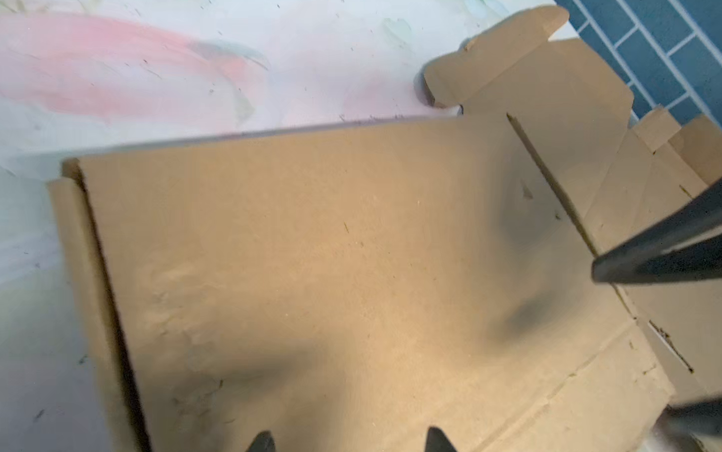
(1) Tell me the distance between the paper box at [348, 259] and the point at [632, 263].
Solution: 11.8 cm
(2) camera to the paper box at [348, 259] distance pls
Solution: 15.5 cm
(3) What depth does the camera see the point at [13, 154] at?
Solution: 16.3 cm
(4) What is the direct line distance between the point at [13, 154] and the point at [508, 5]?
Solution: 57.5 cm
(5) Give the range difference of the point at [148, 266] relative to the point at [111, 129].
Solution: -7.0 cm
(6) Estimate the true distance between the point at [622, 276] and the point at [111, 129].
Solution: 26.7 cm
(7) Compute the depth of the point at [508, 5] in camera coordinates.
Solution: 50.8 cm
